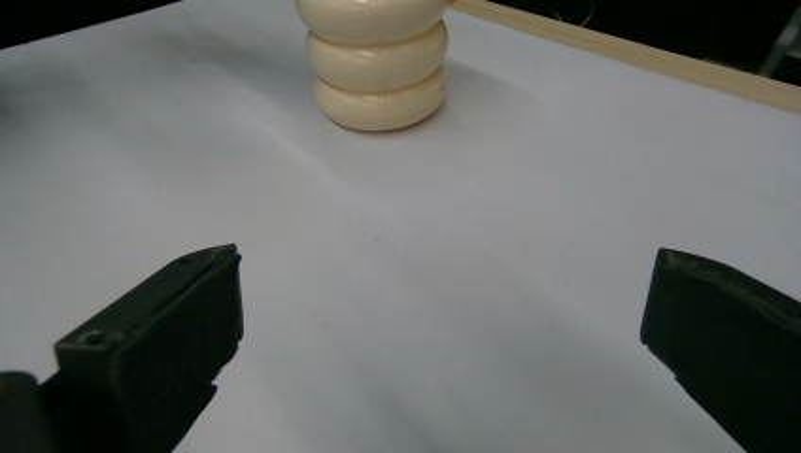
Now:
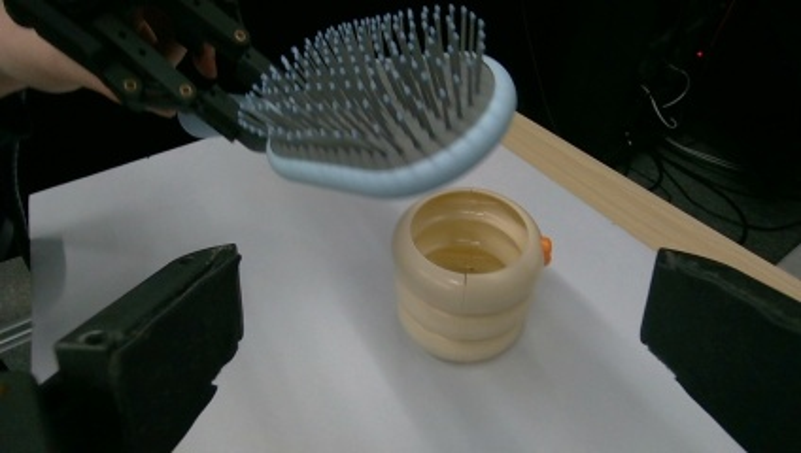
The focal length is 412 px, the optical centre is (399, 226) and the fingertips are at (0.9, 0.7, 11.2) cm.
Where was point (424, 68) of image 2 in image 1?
out of view
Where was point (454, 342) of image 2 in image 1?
[374, 98]
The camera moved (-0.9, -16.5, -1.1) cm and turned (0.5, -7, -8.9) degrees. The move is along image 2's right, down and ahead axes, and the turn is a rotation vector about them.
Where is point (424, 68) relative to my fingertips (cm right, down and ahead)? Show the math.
In image 1: out of view, so can't triangulate
Depth ~ 14.5 cm
Right of the camera = (x - centre x) * depth / focal length = (424 - 399) * 14.5 / 412 = 0.9 cm
Down from the camera = (y - centre y) * depth / focal length = (68 - 226) * 14.5 / 412 = -5.6 cm
Offset = (right, down, depth) - fingertips = (0.9, -5.6, 14.5) - (0.9, 0.7, 11.2) = (0.0, -6.3, 3.3) cm
Between the fingers? no
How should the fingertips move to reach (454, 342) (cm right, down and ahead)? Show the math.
In image 1: (374, 98)
Lens distortion: small
Corrected for the turn = (374, 98) rotated by (-0.5, 7, 8.9) degrees = (444, 103)
Shift in y = 103 - 342 = -239 px
Pixels from centre = 103 - 226 = -123 px
Depth = (focal length * move down - pixels from centre * move ahead) / shift = (412 * (-16.5) - (-123) * (-1.1)) / (-239) = (-6798 - 135.3) / (-239) = -6933.3 / (-239) = 29.0 cm
Right of the camera = (x - centre x) * depth / focal length = (454 - 399) * 29.0 / 412 = 3.9 cm
Down from the camera = (y - centre y) * depth / focal length = (342 - 226) * 29.0 / 412 = 8.2 cm
Offset = (right, down, depth) - fingertips = (3.9, 8.2, 29.0) - (0.9, 0.7, 11.2) = (3.0, 7.5, 17.8) cm
Between the fingers? no
